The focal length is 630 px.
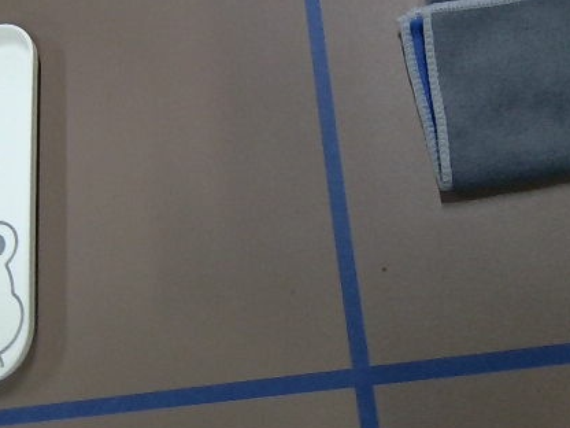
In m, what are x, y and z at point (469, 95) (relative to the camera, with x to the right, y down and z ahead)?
(0.104, -0.067, 0.362)

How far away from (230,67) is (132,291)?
0.529ft

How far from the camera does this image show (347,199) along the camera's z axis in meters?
0.378

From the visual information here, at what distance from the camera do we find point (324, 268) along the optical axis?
370 mm

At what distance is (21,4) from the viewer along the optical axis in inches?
19.30

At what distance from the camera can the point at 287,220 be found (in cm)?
38.4

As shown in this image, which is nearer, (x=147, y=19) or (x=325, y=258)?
(x=325, y=258)

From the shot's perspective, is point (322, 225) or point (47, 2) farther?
point (47, 2)

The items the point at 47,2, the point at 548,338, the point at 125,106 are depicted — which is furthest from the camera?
the point at 47,2

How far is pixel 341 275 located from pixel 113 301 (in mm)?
147

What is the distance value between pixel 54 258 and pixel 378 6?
270mm

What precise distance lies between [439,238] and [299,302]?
0.087 meters

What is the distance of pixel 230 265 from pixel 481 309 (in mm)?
145

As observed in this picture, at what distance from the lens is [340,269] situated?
1.206ft

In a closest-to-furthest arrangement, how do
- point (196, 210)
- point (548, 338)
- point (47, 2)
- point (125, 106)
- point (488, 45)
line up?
1. point (548, 338)
2. point (488, 45)
3. point (196, 210)
4. point (125, 106)
5. point (47, 2)

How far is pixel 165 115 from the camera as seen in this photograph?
0.427m

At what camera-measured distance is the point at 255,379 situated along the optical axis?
363 mm

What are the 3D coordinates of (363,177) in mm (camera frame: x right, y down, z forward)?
(47, -22, 379)

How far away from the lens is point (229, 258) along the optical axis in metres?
0.387

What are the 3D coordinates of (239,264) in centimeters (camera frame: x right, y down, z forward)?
(-2.8, 3.0, 38.4)

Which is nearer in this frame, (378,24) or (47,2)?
(378,24)

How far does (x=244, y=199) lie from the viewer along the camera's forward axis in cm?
39.5

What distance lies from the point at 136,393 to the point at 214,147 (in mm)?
160
